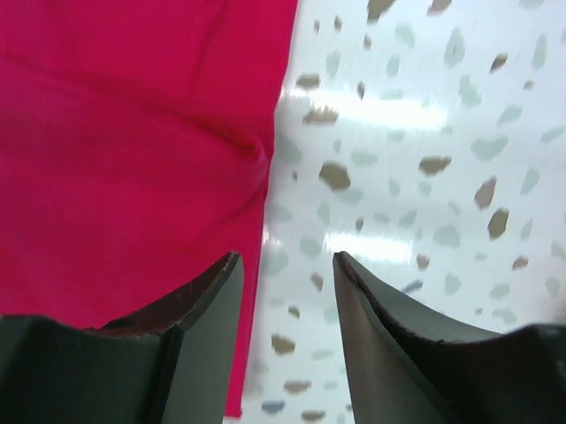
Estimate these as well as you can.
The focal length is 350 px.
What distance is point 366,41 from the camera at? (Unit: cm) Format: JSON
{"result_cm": 19.8}
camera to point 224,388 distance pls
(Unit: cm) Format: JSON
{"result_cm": 11.0}
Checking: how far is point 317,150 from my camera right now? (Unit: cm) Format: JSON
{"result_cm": 21.4}
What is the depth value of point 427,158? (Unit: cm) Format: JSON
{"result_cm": 21.6}
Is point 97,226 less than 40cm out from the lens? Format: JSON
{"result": true}
